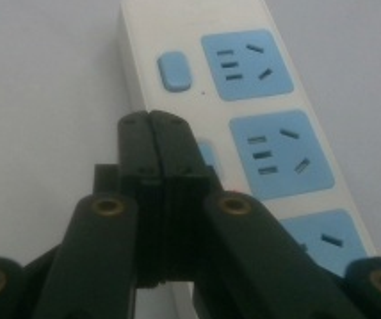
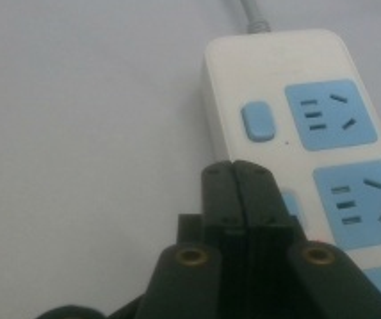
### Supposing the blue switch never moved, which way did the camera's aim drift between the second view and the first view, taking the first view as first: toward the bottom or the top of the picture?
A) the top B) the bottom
A) the top

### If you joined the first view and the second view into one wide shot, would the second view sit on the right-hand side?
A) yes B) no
B) no

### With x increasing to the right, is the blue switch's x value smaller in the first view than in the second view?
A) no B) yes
B) yes

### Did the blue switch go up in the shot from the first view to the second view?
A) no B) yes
A) no

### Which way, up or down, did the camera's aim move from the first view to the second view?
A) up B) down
A) up

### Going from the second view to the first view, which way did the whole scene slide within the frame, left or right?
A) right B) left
B) left

